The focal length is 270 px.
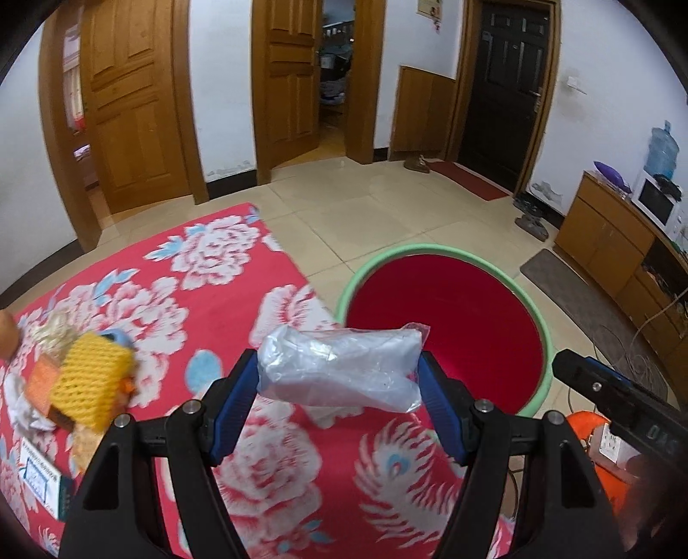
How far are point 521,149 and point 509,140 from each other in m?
0.149

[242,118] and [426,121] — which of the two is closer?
[242,118]

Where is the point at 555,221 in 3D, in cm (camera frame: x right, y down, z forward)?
(173.5, -51.1, 157.4)

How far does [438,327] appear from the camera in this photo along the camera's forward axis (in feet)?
1.316

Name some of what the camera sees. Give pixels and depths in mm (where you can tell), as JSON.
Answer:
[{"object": "yellow foam net", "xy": [93, 383]}, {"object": "red flowered tablecloth", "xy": [207, 301], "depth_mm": 228}, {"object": "orange box", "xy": [39, 385]}, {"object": "clear crumpled plastic bag", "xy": [340, 368]}, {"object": "printed card", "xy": [41, 473]}]

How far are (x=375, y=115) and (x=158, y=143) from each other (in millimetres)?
1619

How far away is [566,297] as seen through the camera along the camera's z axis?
3.325ft

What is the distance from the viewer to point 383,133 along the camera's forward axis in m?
1.923

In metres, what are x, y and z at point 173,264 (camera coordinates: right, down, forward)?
(-0.196, -0.024, 0.264)

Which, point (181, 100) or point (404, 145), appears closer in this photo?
point (181, 100)

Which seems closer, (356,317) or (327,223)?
(356,317)

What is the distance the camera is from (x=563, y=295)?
3.364ft

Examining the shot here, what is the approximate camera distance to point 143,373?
0.167 meters

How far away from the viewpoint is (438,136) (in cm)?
215.9

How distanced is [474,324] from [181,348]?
37.1cm

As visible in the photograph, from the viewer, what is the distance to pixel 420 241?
1270 millimetres

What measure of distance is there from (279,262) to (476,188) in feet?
7.135

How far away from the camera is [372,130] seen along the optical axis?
6.092 ft
